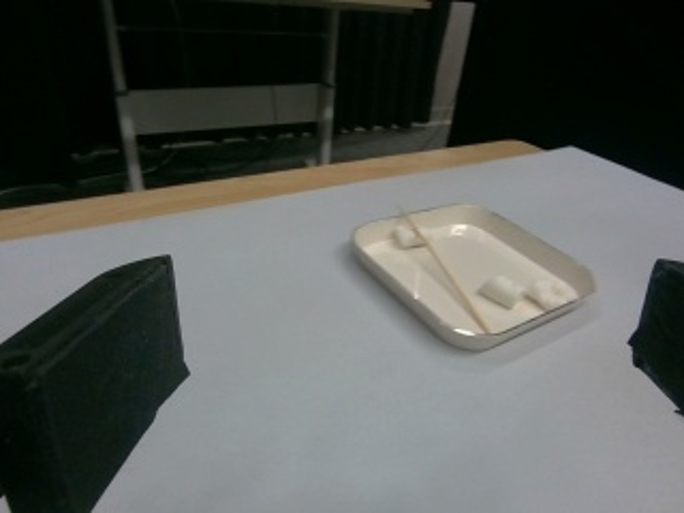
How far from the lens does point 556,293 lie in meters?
0.338

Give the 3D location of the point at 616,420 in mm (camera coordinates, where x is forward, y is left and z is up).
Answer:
(253, -155, -92)

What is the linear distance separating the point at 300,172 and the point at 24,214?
10.98 inches

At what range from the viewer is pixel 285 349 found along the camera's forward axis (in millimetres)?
281

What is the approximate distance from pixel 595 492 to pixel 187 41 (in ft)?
6.067

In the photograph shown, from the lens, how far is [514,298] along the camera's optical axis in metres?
0.325

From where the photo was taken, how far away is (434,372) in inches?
10.74

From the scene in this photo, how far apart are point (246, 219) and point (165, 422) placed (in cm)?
21.4

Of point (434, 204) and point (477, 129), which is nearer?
point (434, 204)

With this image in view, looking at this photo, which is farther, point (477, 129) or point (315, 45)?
point (315, 45)

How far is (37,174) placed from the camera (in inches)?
63.61

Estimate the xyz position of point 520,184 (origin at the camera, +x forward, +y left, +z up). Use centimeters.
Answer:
(53.1, -20.8, 8.3)

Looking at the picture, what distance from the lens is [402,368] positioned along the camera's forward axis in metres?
0.274

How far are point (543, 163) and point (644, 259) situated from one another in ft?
0.748

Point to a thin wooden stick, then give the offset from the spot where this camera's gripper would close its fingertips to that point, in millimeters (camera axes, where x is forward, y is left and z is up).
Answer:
(445, 276), offset (243, -66, -8)

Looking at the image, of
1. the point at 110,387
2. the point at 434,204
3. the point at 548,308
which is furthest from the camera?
the point at 434,204

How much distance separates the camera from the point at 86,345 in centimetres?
6.5

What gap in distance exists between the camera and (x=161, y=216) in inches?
15.90
